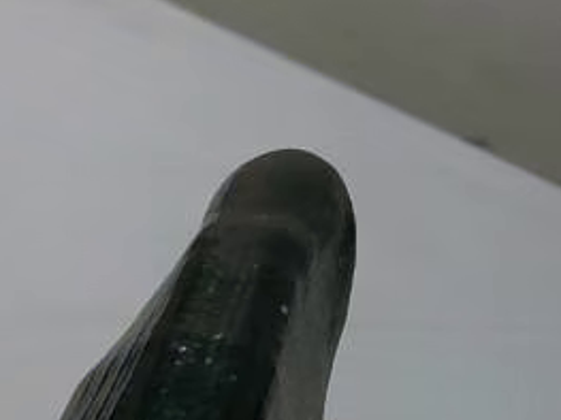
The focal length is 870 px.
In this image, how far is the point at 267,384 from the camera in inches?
2.53

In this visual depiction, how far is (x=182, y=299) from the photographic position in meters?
0.070

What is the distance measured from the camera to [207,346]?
65 mm

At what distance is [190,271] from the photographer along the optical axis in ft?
0.240

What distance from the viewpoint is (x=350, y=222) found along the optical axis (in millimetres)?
99

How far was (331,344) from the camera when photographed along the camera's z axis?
3.64 inches

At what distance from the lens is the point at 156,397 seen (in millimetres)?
63

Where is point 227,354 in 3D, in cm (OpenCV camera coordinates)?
(-0.4, 1.0, 6.5)

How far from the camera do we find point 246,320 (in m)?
0.067

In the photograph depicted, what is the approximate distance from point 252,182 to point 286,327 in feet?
0.081

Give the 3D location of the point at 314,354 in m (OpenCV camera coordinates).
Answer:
(0.003, 0.013, 0.079)

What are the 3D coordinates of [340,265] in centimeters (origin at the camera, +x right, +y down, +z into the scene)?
(0.7, 0.6, 9.4)

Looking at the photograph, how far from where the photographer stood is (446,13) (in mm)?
726
